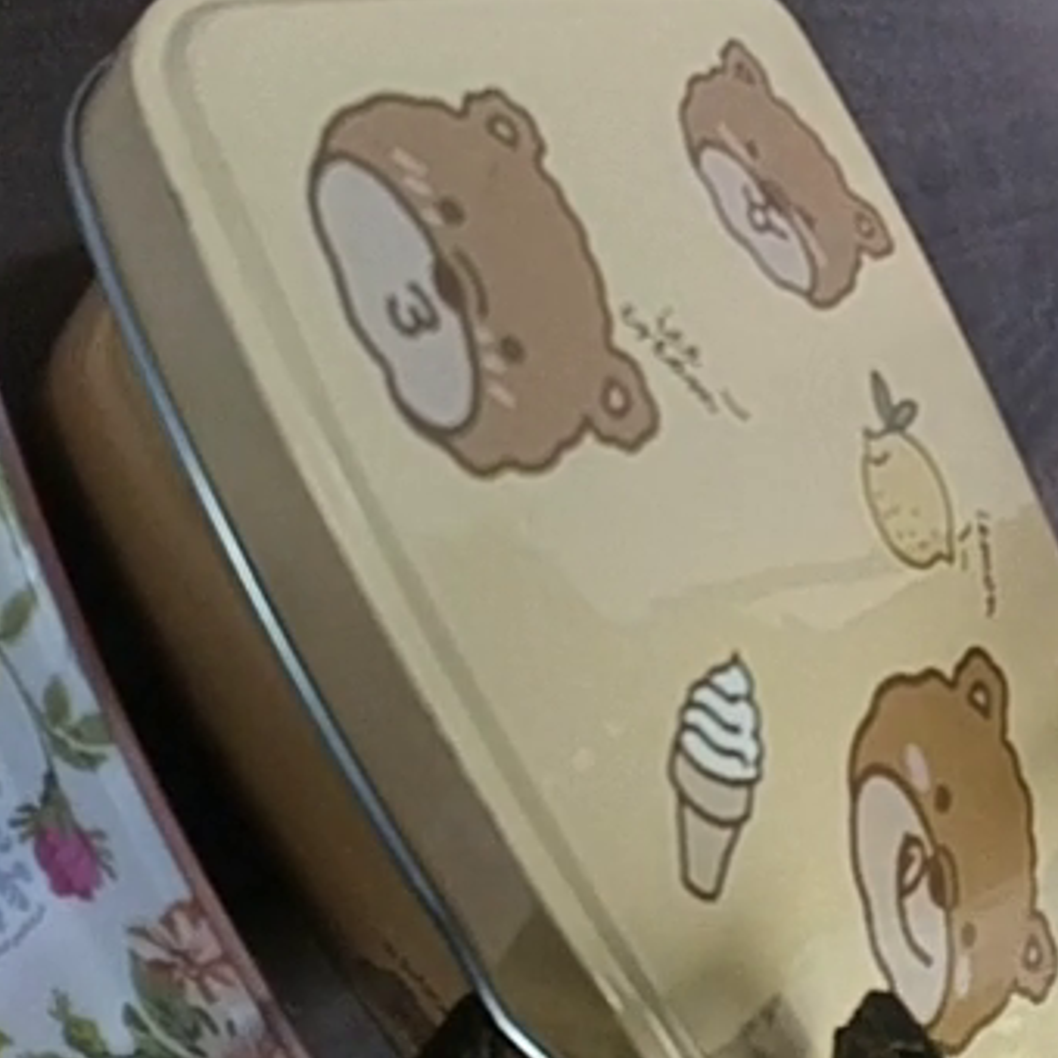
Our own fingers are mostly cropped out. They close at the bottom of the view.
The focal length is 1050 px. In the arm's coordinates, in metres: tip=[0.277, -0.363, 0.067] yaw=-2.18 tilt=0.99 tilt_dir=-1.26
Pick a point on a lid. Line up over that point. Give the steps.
Lid: pixel (558, 272)
Spot straight below the gripper: (678, 1041)
Error right in the image: about -0.017 m
Error up in the image: about 0.076 m
Image right, in the arm's axes = (cos(yaw), sin(yaw)) = (cos(-2.18), sin(-2.18)) = (-0.572, -0.820)
Image up, in the arm's axes = (-sin(yaw), cos(yaw)) = (0.820, -0.572)
Move = error right * image right + error up * image up = -0.017 * (-0.572, -0.820) + 0.076 * (0.820, -0.572) = (0.072, -0.030) m
Target = tip + move = (0.277, -0.363) + (0.072, -0.030) = (0.349, -0.393) m
Length of the move = sqrt(0.072^2 + (-0.030)^2) = 0.078 m
Lined up to begin with (within 0.02 m)? 0.078 >= 0.02, so no
